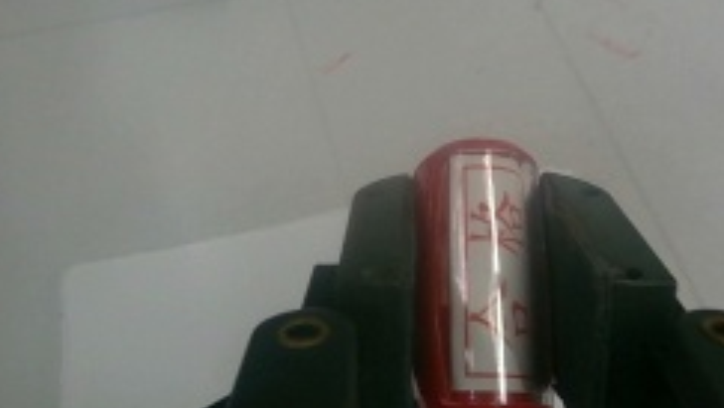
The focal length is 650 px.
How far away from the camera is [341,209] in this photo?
20.0 centimetres

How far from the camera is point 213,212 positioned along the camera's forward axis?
0.199 meters

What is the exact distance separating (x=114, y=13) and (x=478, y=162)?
182 millimetres

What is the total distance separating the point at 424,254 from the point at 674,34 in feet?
0.624

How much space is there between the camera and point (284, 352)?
0.068 metres

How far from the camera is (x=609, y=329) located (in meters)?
0.072

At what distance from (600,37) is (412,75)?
73mm

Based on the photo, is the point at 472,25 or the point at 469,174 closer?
the point at 469,174

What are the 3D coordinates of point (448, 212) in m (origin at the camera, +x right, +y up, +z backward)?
(0.013, -0.001, -0.096)

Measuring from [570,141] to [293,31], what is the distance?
0.105 meters

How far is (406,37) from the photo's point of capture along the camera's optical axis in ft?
0.763

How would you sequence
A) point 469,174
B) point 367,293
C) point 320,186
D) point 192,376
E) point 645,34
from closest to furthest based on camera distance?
point 367,293 < point 469,174 < point 192,376 < point 320,186 < point 645,34

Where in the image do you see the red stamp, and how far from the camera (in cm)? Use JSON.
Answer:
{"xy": [484, 278], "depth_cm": 9.1}

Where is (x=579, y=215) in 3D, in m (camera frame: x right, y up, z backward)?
(0.030, -0.002, -0.087)

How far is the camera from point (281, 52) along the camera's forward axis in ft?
0.749

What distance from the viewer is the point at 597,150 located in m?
0.210

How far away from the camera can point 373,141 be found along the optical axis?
0.696 ft

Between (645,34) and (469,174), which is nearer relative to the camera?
(469,174)
